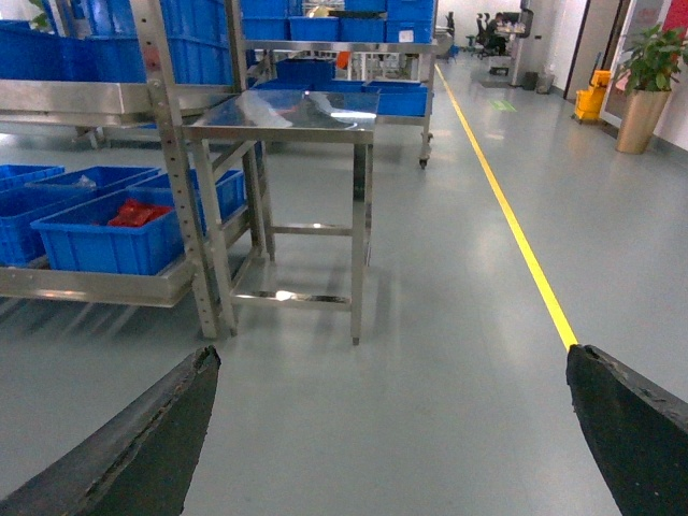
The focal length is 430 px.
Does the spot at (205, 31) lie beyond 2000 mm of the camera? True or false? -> False.
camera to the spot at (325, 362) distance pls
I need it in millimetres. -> 1507
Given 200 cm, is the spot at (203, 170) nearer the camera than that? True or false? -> True.
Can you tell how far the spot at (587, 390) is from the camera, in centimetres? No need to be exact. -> 9
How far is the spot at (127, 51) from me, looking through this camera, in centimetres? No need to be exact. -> 142
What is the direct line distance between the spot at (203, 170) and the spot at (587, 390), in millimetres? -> 1315
